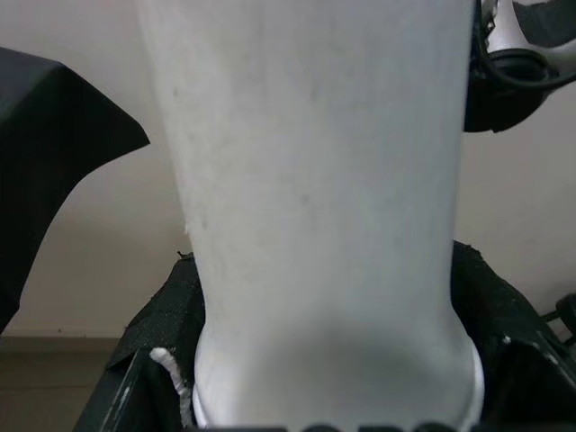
1. How far from the camera would you say the spot at column 487, row 321 is, in centimeters? No need to be exact.
Approximately 7 cm
2. Please report the distance between the lens and the spot at column 193, row 80. Measure in centimeters. No need to be exact.
Approximately 5 cm
3. how far away is the spot at column 373, row 107 from the camera in this shot
Measure in centimeters. No need to be exact.
Approximately 5 cm
4. Can you tell how far the spot at column 488, row 273 is from the camera, in centimeters? No need to be exact.
Approximately 7 cm
5. Tell me the distance from the viewpoint to the spot at column 490, row 301. Measure in centimeters. No need to be exact.
Approximately 7 cm
6. Quick one: depth of the spot at column 177, row 284, in centimeters? No need to be exact.
Approximately 7 cm
